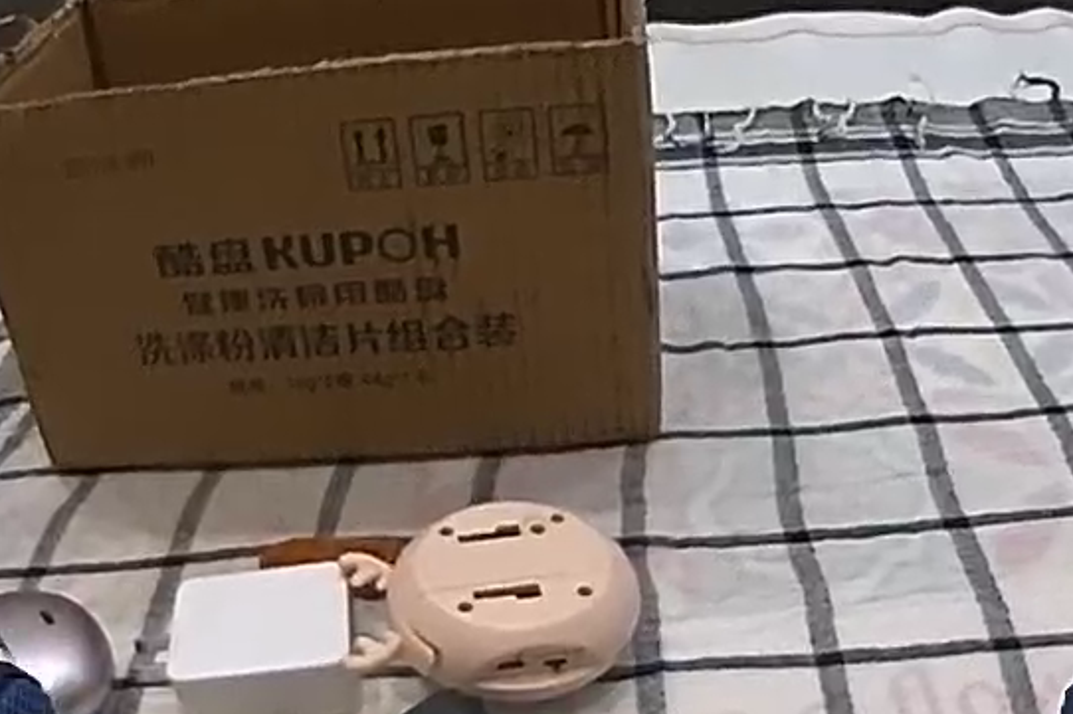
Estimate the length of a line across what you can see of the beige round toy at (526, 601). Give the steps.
Actual size ≈ 7.0 cm
Edges: (385, 601), (640, 601)
Size in the image = 640 - 385 = 255 px
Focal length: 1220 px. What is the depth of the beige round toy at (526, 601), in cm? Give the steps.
Distance from the camera = focal length × actual size / size in the image = 1220 × 7.0 / 255 = 33.5 cm
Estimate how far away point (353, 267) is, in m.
0.391
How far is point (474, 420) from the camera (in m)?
0.424
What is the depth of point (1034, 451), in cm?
40.9
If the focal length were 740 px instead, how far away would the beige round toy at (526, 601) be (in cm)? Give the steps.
Distance from the camera = focal length × actual size / size in the image = 740 × 7.0 / 255 = 20.3 cm
